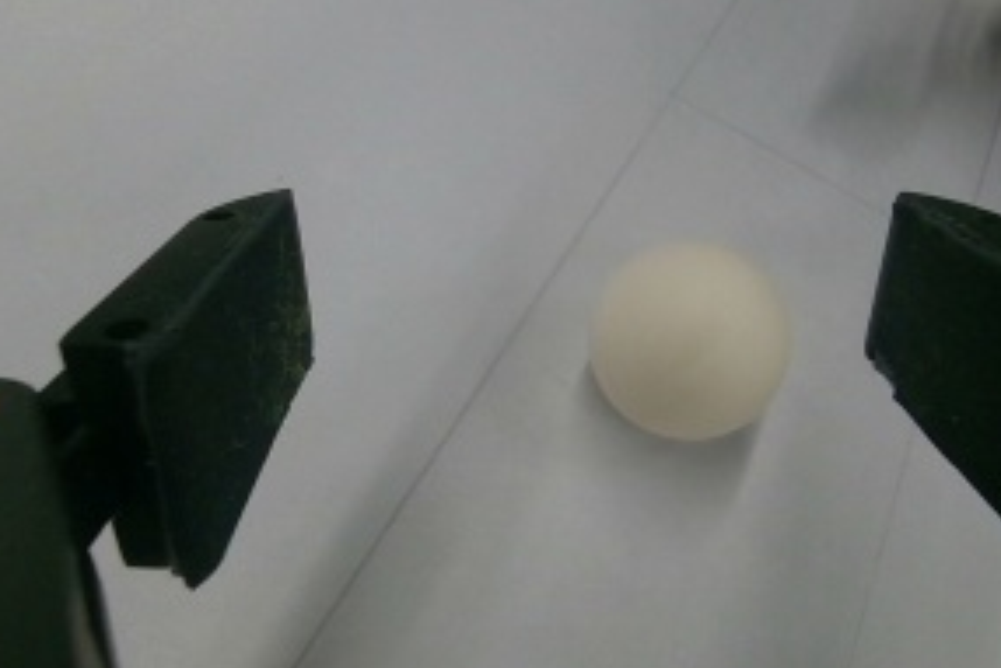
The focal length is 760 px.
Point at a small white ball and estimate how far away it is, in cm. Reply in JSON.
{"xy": [687, 344], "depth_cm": 13.7}
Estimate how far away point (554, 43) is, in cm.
22.0
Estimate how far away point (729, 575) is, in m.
0.154
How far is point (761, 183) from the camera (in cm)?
20.9
